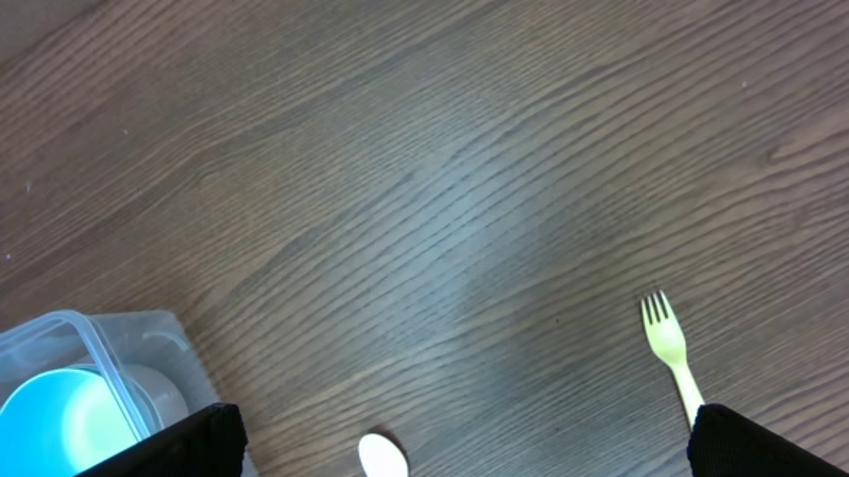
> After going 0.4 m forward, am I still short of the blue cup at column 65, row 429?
no
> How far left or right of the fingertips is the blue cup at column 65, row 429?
About 0.314 m to the left, I think.
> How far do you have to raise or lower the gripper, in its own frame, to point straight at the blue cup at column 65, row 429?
Go 0.205 m down.
